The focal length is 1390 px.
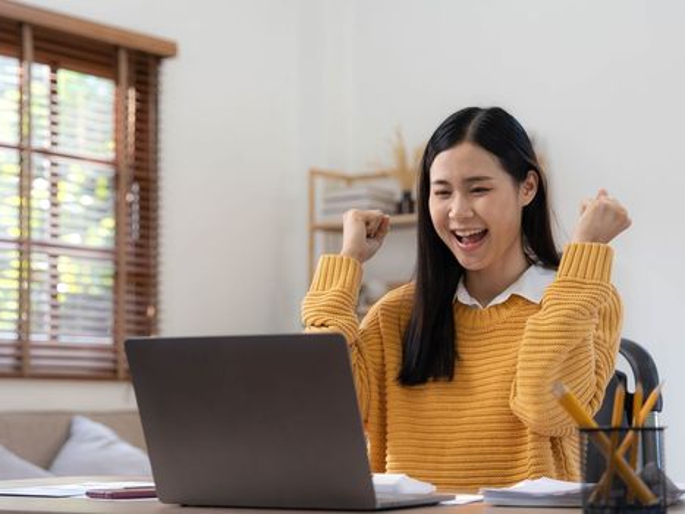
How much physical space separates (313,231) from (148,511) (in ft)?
12.5

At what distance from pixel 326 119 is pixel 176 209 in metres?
0.77

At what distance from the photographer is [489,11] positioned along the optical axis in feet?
16.5

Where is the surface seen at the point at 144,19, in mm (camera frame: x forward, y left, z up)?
(4976, 710, 849)

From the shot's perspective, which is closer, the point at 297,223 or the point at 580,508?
the point at 580,508

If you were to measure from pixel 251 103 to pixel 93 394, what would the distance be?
4.32 ft

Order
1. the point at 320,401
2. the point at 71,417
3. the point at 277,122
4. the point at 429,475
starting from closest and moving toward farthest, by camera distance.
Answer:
the point at 320,401, the point at 429,475, the point at 71,417, the point at 277,122

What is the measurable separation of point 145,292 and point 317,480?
11.6 feet

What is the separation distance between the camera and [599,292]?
192 centimetres

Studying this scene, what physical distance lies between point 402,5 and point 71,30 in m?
1.33

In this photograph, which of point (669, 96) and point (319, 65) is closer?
point (669, 96)

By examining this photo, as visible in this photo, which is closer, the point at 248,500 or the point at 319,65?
the point at 248,500

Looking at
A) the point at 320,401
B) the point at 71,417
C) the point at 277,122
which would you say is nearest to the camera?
the point at 320,401

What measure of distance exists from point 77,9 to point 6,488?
302 cm

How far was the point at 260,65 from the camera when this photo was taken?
541cm

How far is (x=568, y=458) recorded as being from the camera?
2.07m

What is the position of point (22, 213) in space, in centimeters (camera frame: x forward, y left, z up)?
(450, 104, 14)

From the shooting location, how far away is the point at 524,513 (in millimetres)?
1427

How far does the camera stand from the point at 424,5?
523 centimetres

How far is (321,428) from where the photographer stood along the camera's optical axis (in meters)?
1.46

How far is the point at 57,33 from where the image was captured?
467 centimetres

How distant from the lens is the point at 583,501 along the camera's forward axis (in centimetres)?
131

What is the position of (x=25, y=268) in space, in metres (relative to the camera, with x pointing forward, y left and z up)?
(4.50, 1.03, -0.04)
